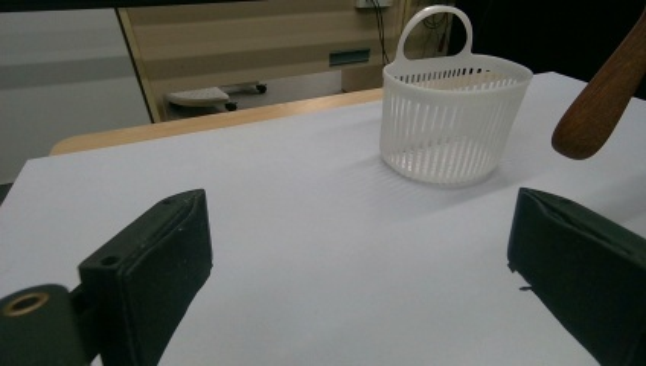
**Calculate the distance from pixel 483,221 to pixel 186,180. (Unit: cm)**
Estimated: 27.1cm.

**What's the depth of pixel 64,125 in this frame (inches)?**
47.0in, roughly.

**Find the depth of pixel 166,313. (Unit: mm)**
Close to 70mm.

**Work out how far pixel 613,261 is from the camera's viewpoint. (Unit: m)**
Roughly 0.064m from the viewpoint.

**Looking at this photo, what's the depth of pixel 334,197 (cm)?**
It's about 29.8cm away.

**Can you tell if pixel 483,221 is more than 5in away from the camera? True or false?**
true

